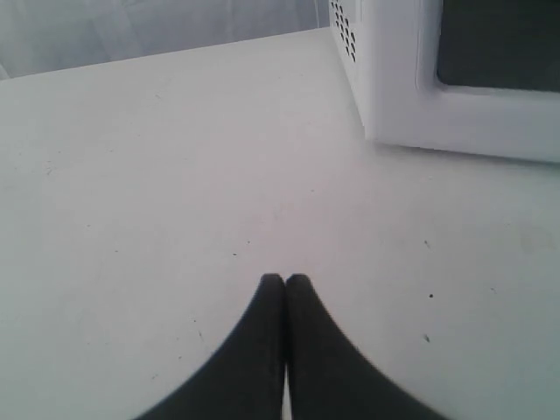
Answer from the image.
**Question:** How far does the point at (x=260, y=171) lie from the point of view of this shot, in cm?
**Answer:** 33.6 centimetres

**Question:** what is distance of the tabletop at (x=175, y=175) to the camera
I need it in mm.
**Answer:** 348 millimetres

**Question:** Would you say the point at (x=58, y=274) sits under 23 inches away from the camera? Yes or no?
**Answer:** yes

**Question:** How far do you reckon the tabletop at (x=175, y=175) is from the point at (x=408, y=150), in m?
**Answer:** 0.183 metres

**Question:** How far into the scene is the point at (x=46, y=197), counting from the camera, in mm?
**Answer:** 357 millimetres

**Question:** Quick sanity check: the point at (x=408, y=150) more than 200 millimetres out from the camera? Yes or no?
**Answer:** yes

